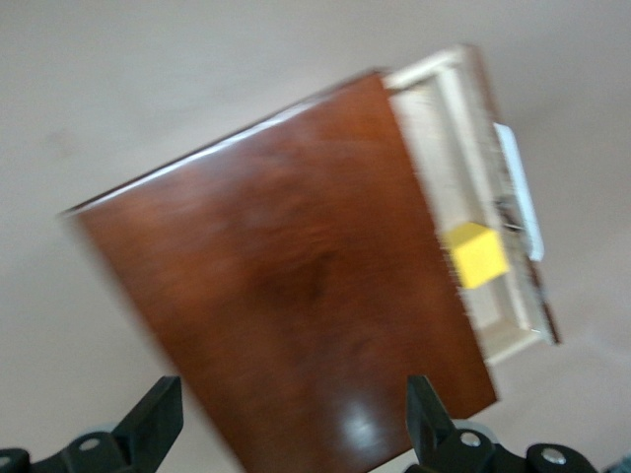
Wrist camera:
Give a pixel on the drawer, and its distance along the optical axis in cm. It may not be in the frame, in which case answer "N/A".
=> 449,148, 38.6 cm
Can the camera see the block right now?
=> yes
